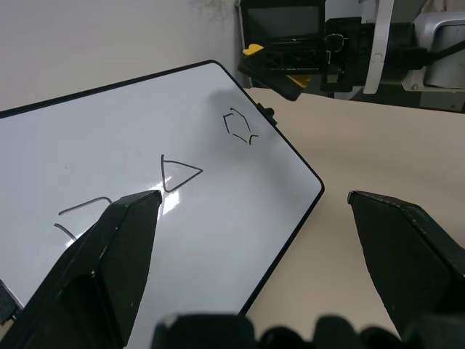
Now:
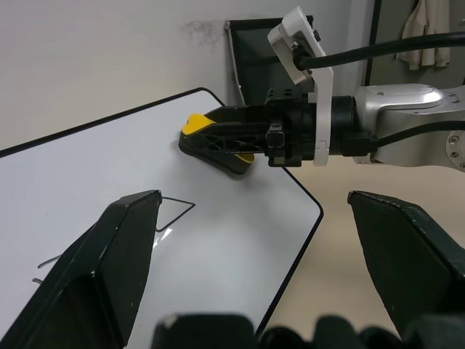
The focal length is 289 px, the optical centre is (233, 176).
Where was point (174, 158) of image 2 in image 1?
[184, 126]
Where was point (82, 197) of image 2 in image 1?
[98, 154]
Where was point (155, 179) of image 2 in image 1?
[166, 143]
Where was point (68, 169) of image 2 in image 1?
[85, 127]
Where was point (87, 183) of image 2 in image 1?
[103, 142]
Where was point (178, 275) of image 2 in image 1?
[186, 232]
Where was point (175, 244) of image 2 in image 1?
[183, 205]
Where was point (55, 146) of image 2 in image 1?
[73, 105]
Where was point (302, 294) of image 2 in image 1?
[301, 259]
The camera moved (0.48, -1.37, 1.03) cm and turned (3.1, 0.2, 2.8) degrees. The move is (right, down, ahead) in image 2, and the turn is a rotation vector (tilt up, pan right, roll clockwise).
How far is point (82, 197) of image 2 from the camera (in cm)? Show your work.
Same point in image 1: (98, 154)
Lens distortion: small
With the camera's turn undone = (98, 154) rotated by (-3.1, -0.2, -2.8) degrees = (97, 176)
Parallax in y = 176 - 197 = -21 px
Pixels from centre = 176 - 176 = 0 px
Depth = (focal length * move down - pixels from centre * move ahead) / parallax = (289 * (-1.37) - 0 * 1.03) / (-21) = (-395.93 - 0) / (-21) = -395.93 / (-21) = 18.9 cm
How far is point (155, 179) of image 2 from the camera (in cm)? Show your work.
Same point in image 1: (166, 143)
Lens distortion: small
With the camera's turn undone = (166, 143) rotated by (-3.1, -0.2, -2.8) degrees = (164, 162)
Parallax in y = 162 - 179 = -17 px
Pixels from centre = 162 - 176 = -14 px
Depth = (focal length * move down - pixels from centre * move ahead) / parallax = (289 * (-1.37) - (-14) * 1.03) / (-17) = (-395.93 - (-14.42)) / (-17) = -381.51 / (-17) = 22.4 cm
